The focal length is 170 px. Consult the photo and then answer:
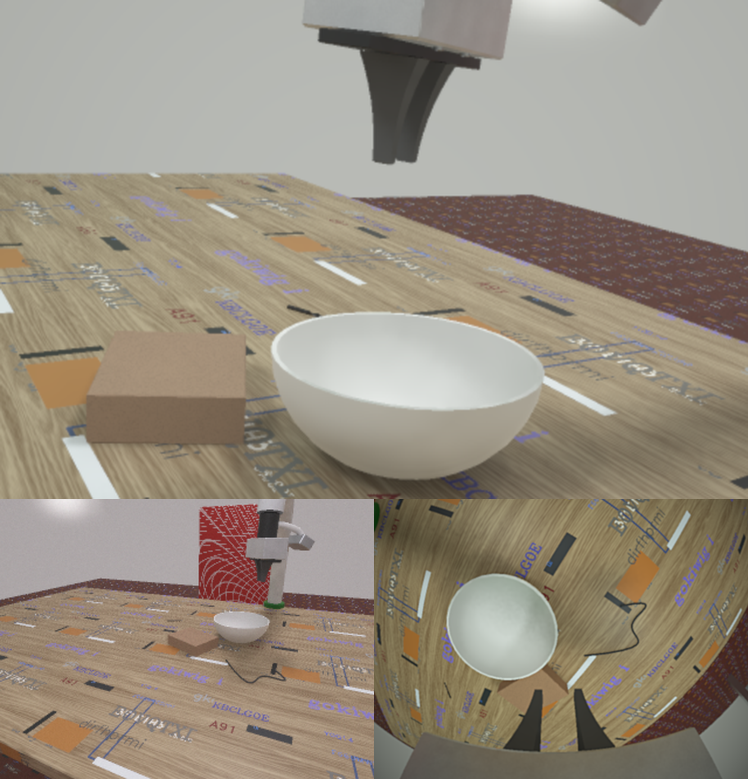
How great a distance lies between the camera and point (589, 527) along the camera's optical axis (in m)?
0.21

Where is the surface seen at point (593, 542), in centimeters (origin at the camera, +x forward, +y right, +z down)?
(22.7, 5.1, -14.7)

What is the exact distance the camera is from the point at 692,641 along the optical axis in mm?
330

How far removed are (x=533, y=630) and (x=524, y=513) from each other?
19.0cm

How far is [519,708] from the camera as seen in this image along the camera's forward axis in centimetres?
34.0

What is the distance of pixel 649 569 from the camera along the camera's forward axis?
9.79 inches

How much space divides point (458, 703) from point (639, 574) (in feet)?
1.68

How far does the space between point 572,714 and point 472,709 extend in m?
0.27

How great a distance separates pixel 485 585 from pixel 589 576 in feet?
0.52

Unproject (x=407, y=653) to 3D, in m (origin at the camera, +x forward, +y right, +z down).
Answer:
(0.294, -0.375, 0.037)

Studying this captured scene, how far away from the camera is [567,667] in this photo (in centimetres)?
33.4

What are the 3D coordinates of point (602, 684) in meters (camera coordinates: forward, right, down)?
(0.363, 0.094, 0.102)

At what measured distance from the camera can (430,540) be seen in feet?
0.64

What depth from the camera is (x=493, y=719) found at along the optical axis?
407 mm

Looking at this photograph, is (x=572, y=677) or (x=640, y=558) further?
(x=572, y=677)

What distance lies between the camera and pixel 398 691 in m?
0.36

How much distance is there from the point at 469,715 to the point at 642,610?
1.651 feet

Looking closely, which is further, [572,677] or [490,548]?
[572,677]

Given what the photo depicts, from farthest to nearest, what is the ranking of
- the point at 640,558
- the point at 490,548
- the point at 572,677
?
the point at 572,677 → the point at 640,558 → the point at 490,548

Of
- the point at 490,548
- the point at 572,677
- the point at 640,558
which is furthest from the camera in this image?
the point at 572,677

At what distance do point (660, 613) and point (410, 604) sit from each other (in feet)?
1.65

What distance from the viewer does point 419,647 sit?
0.29 meters
